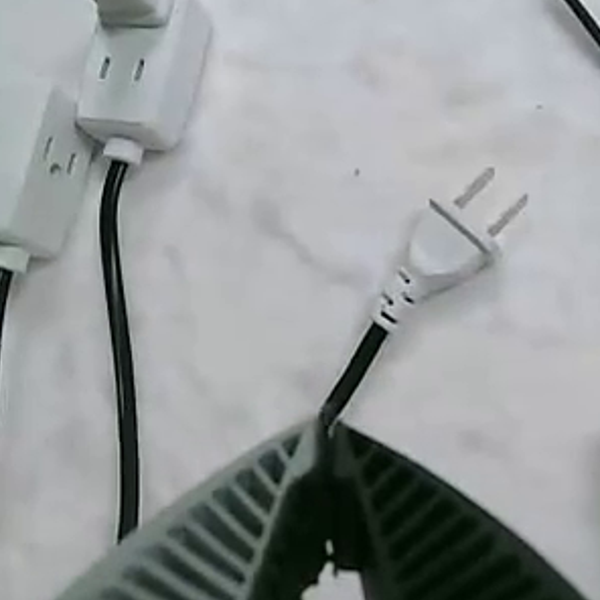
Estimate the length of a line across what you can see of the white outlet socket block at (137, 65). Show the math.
Actual size: about 3.4 cm
Edge pixels: (87, 53), (199, 81)
Size in the image = sqrt((199 - 87)^2 + (81 - 53)^2) = 115 px
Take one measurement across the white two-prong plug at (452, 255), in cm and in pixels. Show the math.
Actual size: about 2.1 cm
Edge pixels: (412, 233), (480, 271)
Size in the image = sqrt((480 - 412)^2 + (271 - 233)^2) = 78 px
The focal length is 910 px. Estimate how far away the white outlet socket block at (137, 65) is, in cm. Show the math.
Depth = focal length * actual size / size in the image = 910 * 3.4 / 115 = 26.9 cm
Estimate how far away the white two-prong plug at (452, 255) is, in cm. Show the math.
Depth = focal length * actual size / size in the image = 910 * 2.1 / 78 = 24.5 cm
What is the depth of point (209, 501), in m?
0.10
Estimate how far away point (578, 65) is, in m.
0.26
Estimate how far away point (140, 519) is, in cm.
25.7
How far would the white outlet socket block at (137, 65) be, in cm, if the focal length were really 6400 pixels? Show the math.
Depth = focal length * actual size / size in the image = 6400 * 3.4 / 115 = 189.2 cm
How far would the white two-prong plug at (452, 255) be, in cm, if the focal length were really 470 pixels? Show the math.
Depth = focal length * actual size / size in the image = 470 * 2.1 / 78 = 12.7 cm
